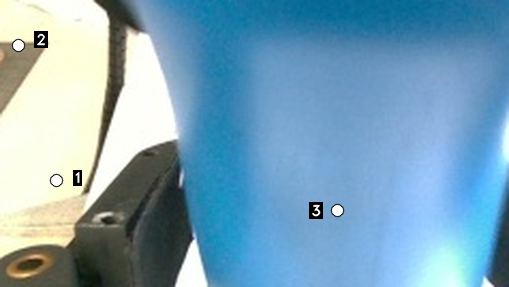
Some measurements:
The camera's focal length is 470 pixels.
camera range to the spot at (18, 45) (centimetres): 188
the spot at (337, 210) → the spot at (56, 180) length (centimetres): 140
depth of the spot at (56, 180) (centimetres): 134
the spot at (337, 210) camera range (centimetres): 6
